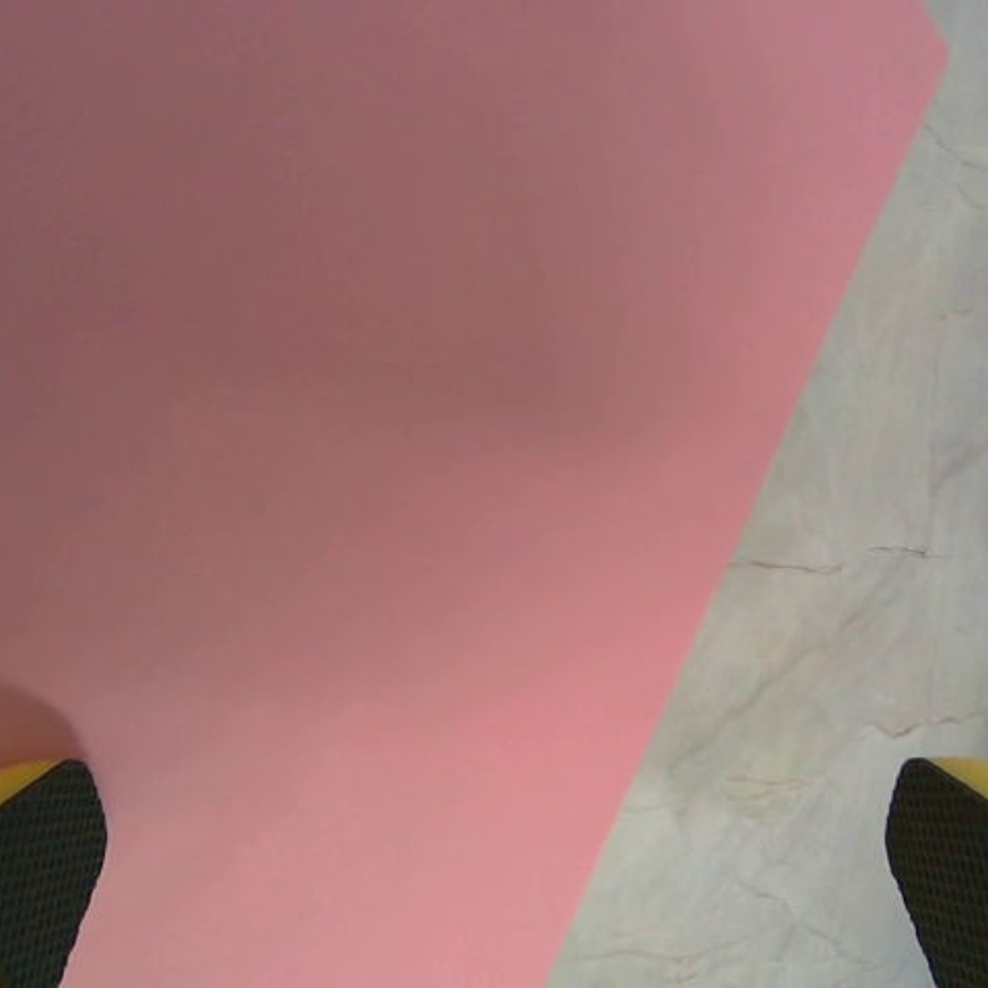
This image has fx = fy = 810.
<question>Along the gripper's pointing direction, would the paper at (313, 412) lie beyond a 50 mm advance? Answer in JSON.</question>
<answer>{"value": false}</answer>
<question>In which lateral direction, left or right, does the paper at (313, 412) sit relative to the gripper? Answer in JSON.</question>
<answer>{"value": "left"}</answer>
